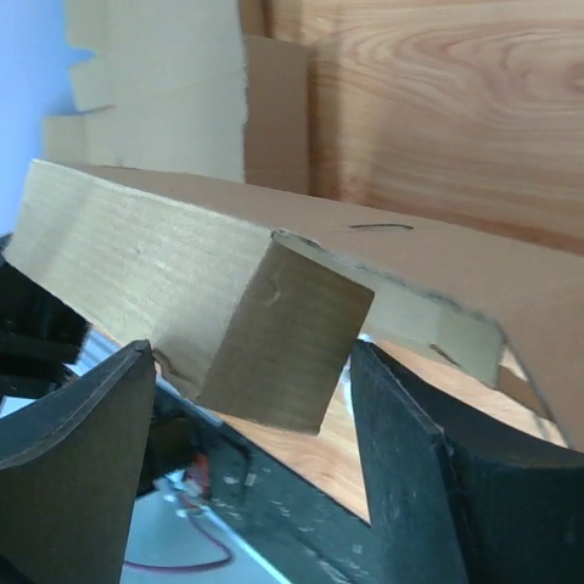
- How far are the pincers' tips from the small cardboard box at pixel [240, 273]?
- 2.6 centimeters
